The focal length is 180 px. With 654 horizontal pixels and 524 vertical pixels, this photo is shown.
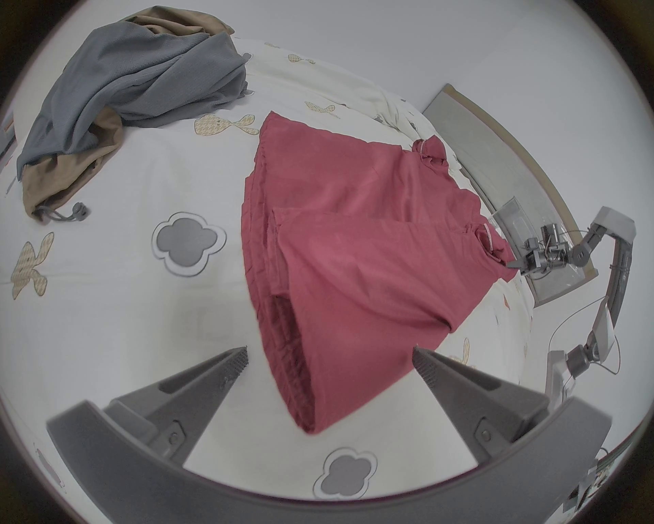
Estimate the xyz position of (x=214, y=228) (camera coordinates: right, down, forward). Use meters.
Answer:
(-0.078, -0.024, 0.110)

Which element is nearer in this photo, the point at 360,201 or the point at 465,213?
the point at 360,201

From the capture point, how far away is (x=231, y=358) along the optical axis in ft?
0.23

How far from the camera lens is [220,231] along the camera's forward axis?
11.1 centimetres

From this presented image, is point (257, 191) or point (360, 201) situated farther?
point (360, 201)

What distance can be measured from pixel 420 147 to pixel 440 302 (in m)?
0.46

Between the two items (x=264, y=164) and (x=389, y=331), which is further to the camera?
(x=264, y=164)

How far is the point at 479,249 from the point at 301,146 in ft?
1.20

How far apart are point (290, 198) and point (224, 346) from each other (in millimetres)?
117

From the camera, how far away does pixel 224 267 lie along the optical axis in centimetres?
10.3

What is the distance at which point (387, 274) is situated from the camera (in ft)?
0.45

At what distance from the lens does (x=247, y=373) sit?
0.08m

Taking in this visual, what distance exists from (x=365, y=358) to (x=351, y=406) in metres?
0.03

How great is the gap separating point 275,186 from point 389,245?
112 millimetres

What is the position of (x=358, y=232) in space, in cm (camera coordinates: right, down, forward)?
(2.8, -2.6, 15.0)

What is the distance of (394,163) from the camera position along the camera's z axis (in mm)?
265

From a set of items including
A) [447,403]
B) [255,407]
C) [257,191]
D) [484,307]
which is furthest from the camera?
[484,307]

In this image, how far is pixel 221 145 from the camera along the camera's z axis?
5.83 inches

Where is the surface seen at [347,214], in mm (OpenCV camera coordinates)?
(21, -47, 167)

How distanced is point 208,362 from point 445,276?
21.1 centimetres

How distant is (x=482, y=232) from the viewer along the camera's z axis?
0.944ft

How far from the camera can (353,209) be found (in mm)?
173

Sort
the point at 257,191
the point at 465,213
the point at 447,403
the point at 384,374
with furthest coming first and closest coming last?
1. the point at 465,213
2. the point at 257,191
3. the point at 384,374
4. the point at 447,403
